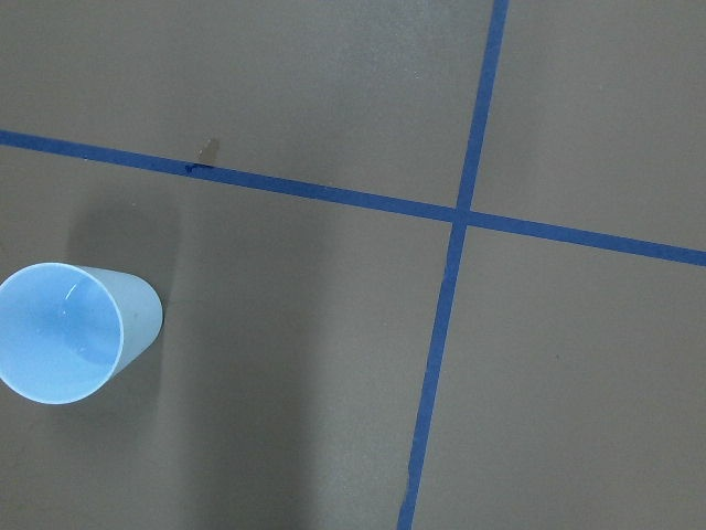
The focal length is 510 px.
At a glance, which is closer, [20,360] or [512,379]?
[20,360]

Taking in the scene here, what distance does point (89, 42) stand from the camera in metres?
0.351

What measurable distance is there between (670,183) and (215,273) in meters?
0.322

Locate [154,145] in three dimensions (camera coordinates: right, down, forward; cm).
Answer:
(-13.8, -8.2, 35.3)

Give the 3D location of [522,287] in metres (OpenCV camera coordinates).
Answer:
(0.118, 0.017, 0.355)

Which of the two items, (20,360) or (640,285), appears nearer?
(20,360)

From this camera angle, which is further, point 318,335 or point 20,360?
point 318,335

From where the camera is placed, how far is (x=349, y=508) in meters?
0.360

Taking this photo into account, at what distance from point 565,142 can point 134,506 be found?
1.301 feet

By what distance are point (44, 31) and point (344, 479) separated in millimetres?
377

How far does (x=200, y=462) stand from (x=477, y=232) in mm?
253

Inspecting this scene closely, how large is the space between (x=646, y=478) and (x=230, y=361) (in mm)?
306

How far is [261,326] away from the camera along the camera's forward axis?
1.170 ft

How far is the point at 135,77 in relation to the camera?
352 millimetres

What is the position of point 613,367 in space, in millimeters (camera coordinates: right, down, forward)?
(182, 73, 356)

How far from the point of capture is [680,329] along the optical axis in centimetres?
35.4

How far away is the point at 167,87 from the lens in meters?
0.352

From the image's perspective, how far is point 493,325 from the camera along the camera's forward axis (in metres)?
0.356

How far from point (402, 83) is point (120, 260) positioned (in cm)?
23.1

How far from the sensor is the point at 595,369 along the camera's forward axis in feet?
1.167

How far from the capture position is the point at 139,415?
0.360 metres
